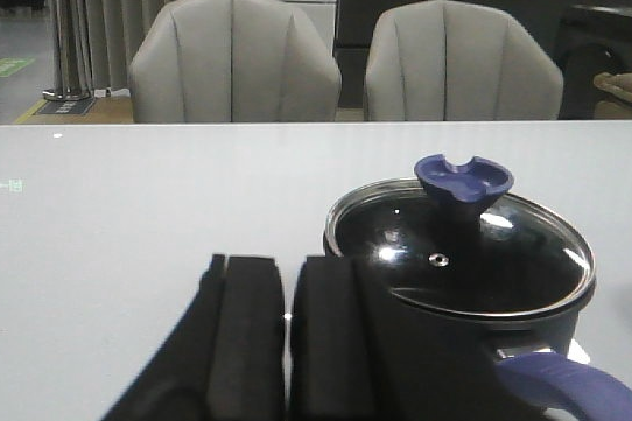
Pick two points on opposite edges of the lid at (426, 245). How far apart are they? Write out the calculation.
True size ≈ 16.5 cm
Opposite edges: (325, 230), (593, 270)
Size in the image = √((593 - 325)² + (270 - 230)²) = 271 px
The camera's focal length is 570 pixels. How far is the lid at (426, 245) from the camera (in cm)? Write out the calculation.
Depth = focal length · true size / size in the image = 570 · 16.5 / 271 = 34.7 cm
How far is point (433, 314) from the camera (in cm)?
31.9
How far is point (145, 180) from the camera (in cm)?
69.7
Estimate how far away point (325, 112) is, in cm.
131.9
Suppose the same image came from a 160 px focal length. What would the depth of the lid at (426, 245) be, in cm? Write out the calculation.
Depth = focal length · true size / size in the image = 160 · 16.5 / 271 = 9.7 cm
